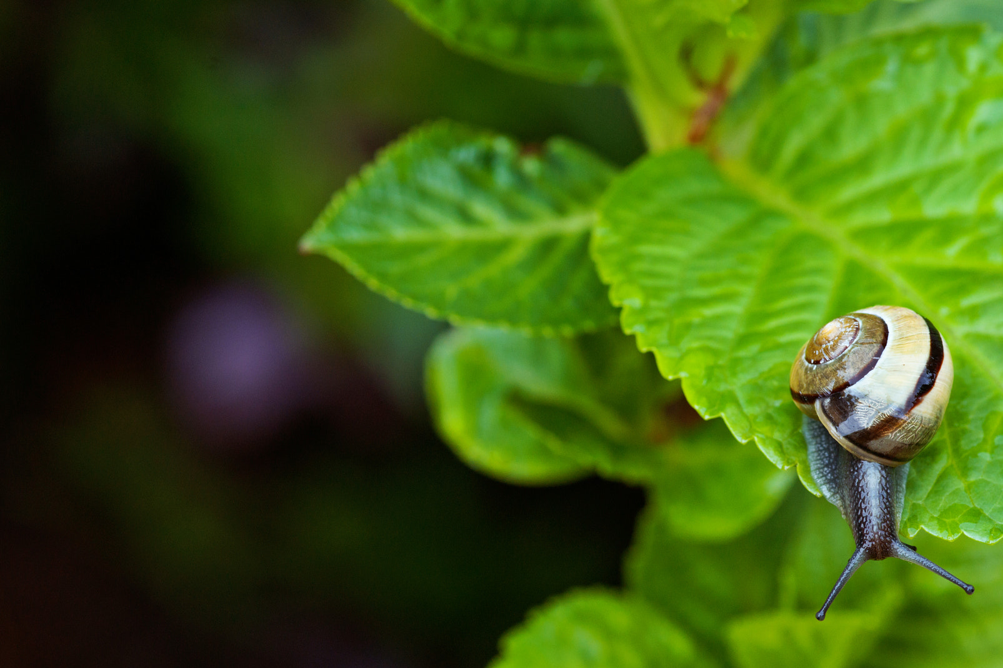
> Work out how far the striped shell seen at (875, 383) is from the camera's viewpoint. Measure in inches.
Depth: 7.2 in.
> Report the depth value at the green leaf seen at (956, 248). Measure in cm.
About 17.8 cm.
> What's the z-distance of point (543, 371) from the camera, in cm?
23.6 cm or so.
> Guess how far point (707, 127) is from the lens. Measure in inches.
It's roughly 8.0 in from the lens.
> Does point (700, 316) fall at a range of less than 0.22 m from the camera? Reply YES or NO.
YES
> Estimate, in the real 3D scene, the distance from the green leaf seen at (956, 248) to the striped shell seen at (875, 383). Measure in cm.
Somewhere around 1.9 cm.
